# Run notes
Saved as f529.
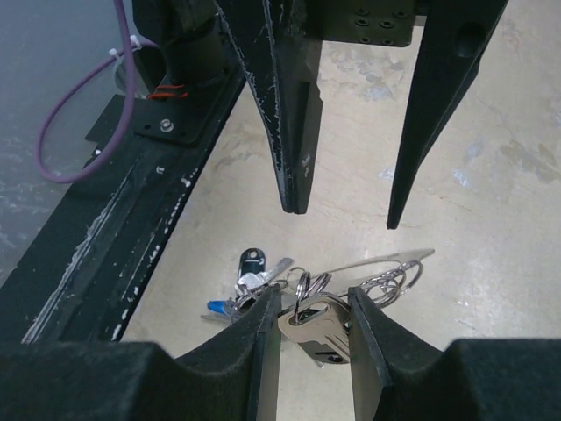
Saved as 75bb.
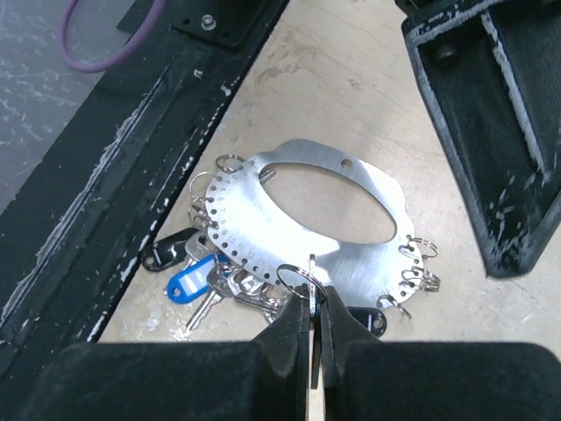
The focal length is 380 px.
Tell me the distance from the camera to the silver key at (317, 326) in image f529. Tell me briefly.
Looks like 134 millimetres.

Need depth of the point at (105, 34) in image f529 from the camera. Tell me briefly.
Depth: 495 millimetres.

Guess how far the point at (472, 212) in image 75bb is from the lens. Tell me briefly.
Roughly 117 millimetres from the viewpoint.

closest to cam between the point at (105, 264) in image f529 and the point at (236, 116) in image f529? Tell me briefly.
It's the point at (105, 264) in image f529.

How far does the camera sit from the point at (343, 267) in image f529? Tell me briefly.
I'd estimate 321 millimetres.

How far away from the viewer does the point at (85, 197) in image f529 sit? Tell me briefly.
Roughly 377 millimetres.

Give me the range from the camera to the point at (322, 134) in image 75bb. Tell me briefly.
Depth: 319 millimetres.

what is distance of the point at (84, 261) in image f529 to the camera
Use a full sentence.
The camera is 347 millimetres from the point at (84, 261) in image f529.

